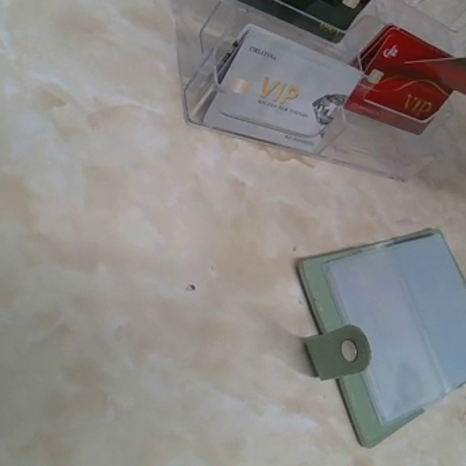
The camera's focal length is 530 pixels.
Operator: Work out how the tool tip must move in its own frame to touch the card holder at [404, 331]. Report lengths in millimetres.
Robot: 96mm right; 134mm down; 190mm forward
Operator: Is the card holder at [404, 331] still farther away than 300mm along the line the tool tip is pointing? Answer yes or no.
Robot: no
